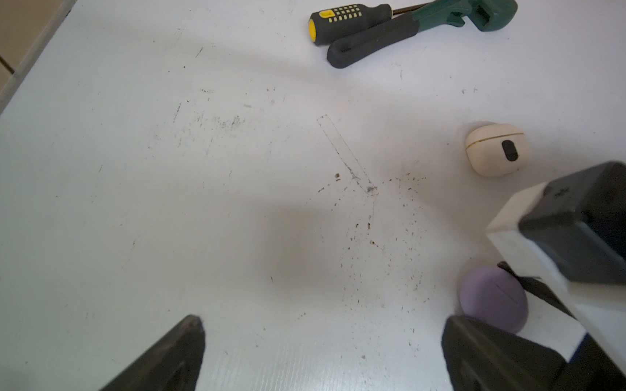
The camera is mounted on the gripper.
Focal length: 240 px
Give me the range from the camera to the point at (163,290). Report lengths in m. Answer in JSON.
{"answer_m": 0.197}
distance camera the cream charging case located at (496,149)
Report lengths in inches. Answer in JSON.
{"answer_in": 8.2}
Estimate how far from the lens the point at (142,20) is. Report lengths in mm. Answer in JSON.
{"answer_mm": 265}
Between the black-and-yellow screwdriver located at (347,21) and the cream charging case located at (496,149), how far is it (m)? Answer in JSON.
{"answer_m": 0.181}
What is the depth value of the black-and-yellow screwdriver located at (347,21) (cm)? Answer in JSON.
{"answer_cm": 23.8}
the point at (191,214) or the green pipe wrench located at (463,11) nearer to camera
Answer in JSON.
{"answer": "point at (191,214)"}
